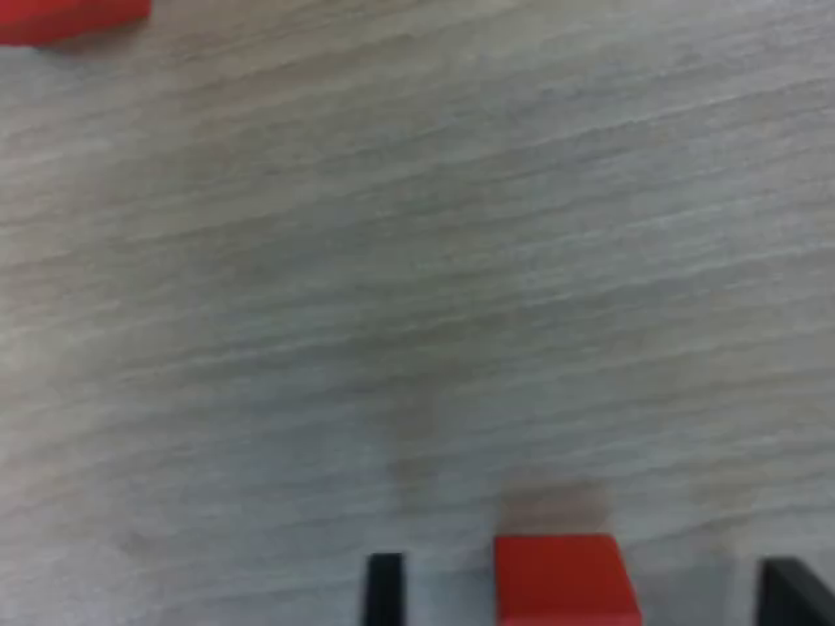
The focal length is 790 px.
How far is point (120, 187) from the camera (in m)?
0.15
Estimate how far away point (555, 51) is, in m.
0.14
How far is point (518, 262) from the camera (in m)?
0.15
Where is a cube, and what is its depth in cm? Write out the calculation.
Location: (569, 579)
Endpoints: (496, 580), (629, 580)
Span in the image = 629 − 496 = 133 px
Real span ≈ 2.5 cm
Distance = focal length × real span / span in the image = 790 × 2.5 / 133 = 14.8 cm
